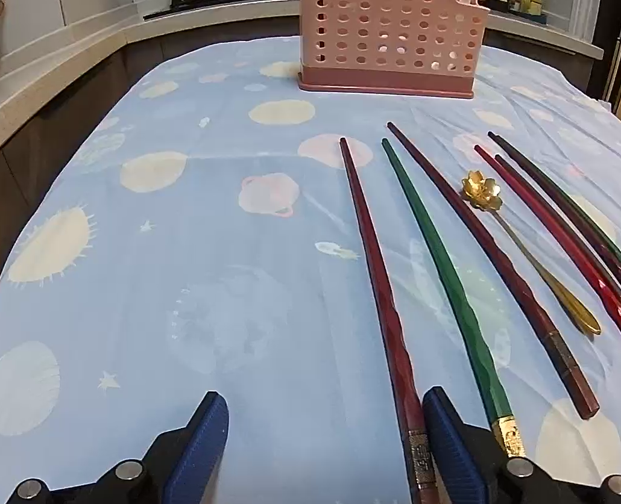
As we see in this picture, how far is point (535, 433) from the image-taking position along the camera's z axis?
0.338 ft

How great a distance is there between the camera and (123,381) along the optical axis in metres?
0.123

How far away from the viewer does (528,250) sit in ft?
0.565

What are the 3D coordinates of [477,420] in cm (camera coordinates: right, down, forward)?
(5.8, 5.7, 10.9)

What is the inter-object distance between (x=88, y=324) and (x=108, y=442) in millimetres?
59

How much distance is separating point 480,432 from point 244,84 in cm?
37.3

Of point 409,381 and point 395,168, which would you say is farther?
point 395,168

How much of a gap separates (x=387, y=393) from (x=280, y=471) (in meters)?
0.045

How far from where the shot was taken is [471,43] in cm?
31.0

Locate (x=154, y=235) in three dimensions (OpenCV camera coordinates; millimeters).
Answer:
(-83, -11, 185)

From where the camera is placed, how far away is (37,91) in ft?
1.166

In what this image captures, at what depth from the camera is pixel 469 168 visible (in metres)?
0.228

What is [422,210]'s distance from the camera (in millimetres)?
192

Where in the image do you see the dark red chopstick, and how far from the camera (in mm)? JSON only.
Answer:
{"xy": [384, 304], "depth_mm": 147}

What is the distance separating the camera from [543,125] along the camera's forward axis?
0.307 m

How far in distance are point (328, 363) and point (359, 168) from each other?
134 mm

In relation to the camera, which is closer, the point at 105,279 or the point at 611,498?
the point at 611,498

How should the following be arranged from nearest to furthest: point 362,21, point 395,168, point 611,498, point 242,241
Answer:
point 611,498 → point 242,241 → point 395,168 → point 362,21
